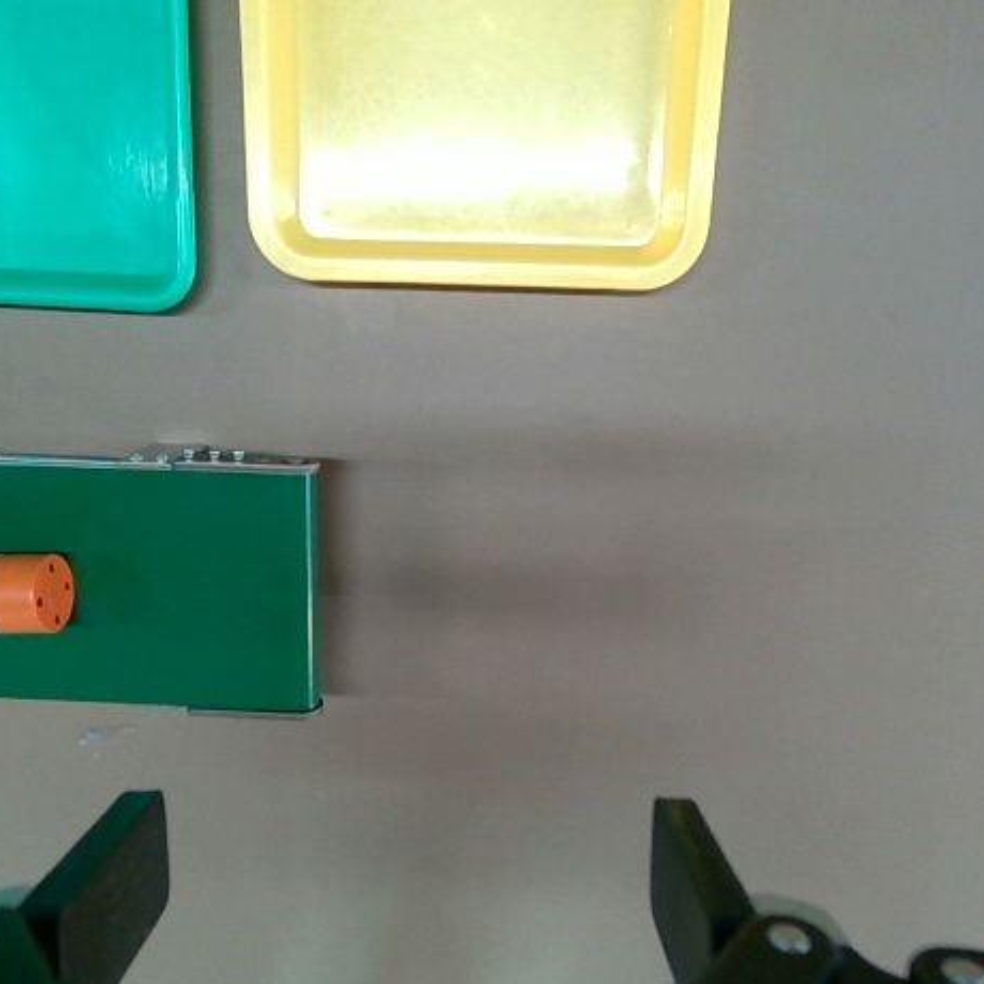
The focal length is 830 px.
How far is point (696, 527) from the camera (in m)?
0.544
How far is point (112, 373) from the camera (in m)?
0.528
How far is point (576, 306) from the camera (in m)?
0.509
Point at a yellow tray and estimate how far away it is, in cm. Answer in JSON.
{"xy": [439, 140], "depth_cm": 48.7}
